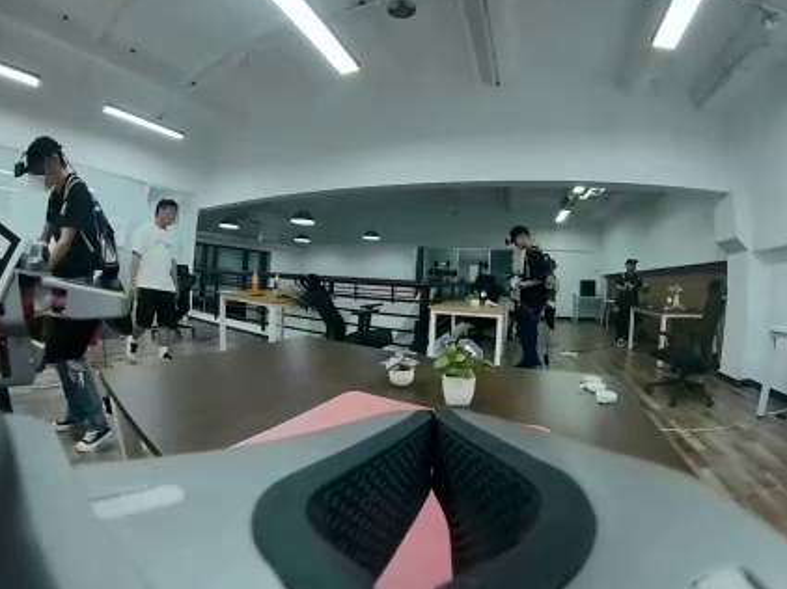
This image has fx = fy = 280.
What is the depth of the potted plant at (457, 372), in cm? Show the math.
Physical span ≈ 13.2 cm
Opposite edges: (444, 395), (476, 342)
Span in pixels = √((476 − 444)² + (395 − 342)²) = 62 px
Depth = focal length × physical span / span in pixels = 280 × 13.2 / 62 = 59.6 cm
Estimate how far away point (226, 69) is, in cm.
260.1
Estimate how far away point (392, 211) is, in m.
5.378
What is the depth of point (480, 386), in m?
0.697
